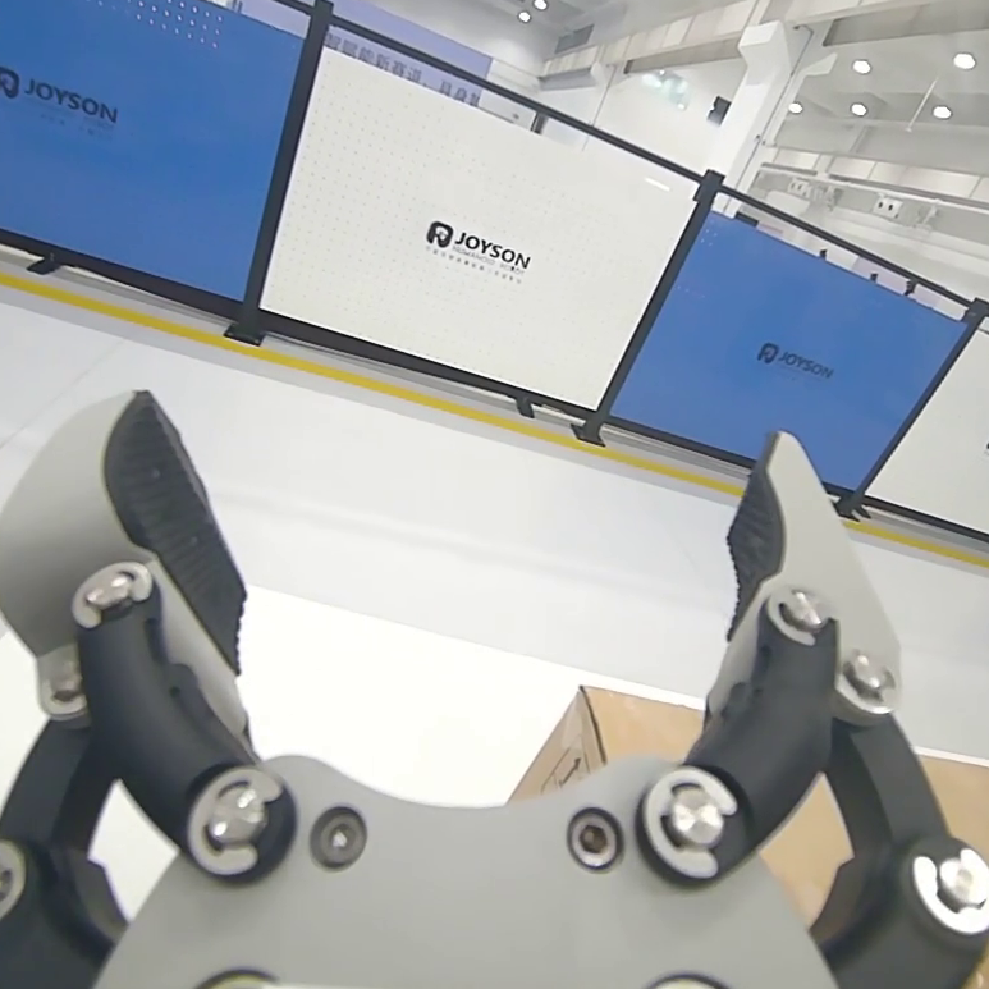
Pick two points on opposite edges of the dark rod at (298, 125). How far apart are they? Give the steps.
Physical span ≈ 120.1 cm
Endpoints: (243, 340), (331, 2)
Span in the image = sqrt((331 - 243)^2 + (340 - 2)^2) = 349 px
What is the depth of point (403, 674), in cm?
48.1
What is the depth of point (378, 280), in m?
2.328
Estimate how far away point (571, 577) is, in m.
1.764
